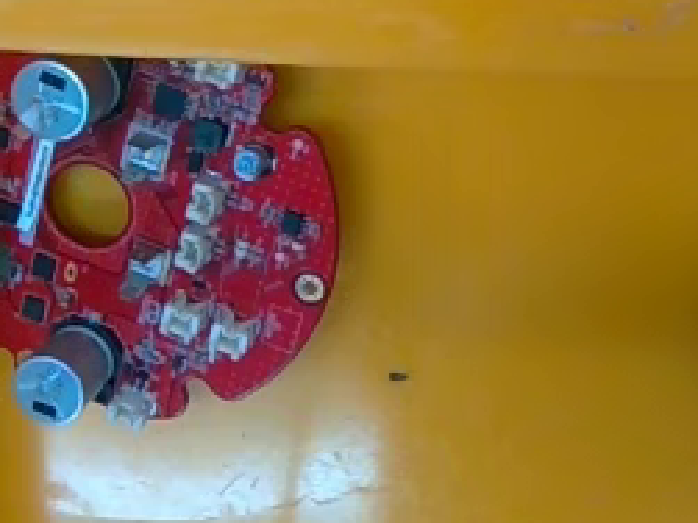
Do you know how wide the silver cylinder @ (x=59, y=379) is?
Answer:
Roughly 2 cm
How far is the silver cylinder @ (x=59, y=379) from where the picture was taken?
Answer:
Roughly 22 cm
